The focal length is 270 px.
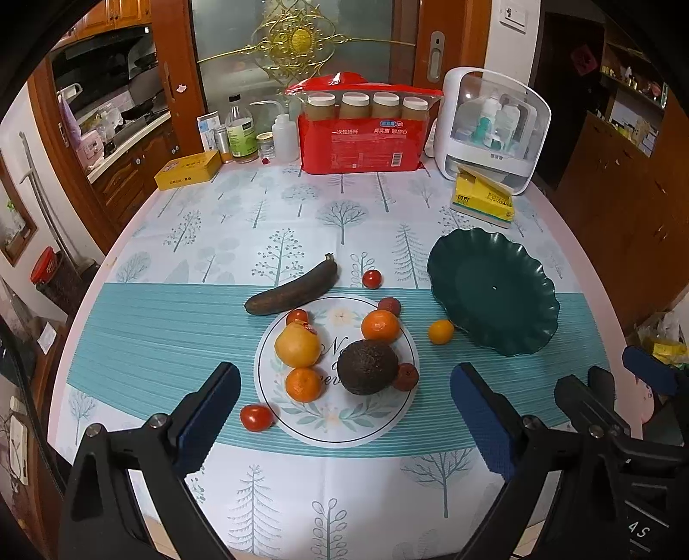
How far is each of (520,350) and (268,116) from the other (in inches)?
28.40

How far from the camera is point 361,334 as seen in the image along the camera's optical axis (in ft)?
1.021

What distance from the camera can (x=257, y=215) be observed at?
0.477 m

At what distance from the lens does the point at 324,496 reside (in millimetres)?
218

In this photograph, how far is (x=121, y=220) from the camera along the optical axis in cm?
104.7

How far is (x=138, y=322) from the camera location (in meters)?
0.335

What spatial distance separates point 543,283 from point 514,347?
15.7cm

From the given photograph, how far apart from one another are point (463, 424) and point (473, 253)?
0.279 meters

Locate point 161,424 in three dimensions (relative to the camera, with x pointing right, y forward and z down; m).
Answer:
(-0.058, 0.062, 0.042)

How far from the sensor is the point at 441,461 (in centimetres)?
23.7

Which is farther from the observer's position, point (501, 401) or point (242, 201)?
point (242, 201)

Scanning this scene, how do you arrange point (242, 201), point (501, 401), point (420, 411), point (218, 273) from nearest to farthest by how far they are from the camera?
point (501, 401) < point (420, 411) < point (218, 273) < point (242, 201)

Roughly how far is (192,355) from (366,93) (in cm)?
55.5

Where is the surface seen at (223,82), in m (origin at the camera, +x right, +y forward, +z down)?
(-0.335, 0.512, -0.587)

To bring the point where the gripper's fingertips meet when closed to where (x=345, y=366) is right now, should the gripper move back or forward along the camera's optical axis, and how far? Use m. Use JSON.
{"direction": "forward", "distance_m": 0.131}

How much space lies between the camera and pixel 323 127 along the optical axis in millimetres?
452

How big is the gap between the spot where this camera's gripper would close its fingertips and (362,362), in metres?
0.132

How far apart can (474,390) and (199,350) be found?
0.336m

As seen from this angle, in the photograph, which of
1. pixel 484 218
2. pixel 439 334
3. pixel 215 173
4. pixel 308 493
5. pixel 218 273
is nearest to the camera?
pixel 308 493

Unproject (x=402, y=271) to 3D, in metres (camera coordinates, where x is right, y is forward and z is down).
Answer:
(0.091, 0.395, -0.032)

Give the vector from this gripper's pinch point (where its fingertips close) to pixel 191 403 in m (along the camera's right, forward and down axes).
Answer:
(-0.052, -0.056, 0.004)

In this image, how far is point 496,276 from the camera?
38.3 cm

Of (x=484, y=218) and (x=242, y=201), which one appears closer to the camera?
(x=484, y=218)

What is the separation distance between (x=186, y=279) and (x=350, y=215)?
31.2 centimetres

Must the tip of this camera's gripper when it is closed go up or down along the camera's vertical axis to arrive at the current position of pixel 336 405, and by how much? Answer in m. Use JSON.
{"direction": "down", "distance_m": 0.093}

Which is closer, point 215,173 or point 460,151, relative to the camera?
point 460,151

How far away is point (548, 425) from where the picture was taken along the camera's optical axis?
24.2cm
